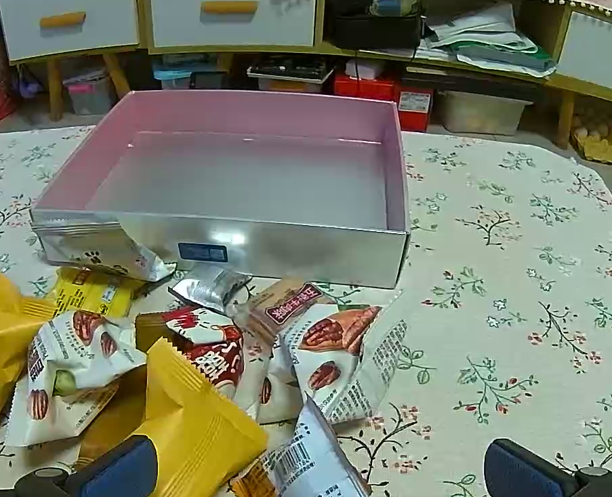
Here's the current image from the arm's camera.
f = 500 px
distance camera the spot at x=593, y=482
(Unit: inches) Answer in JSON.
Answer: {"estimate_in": 3.0}
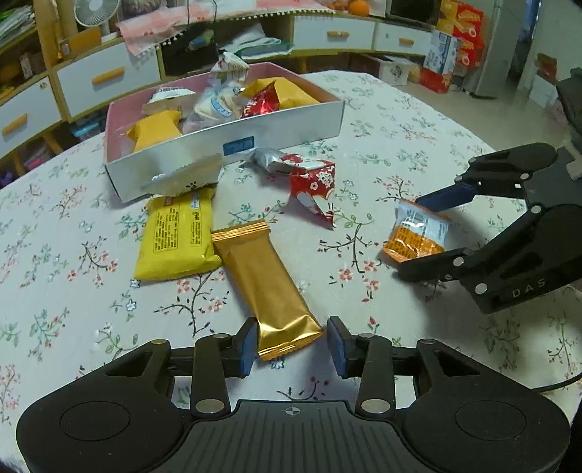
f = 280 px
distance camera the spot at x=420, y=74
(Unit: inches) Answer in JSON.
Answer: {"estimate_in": 55.9}
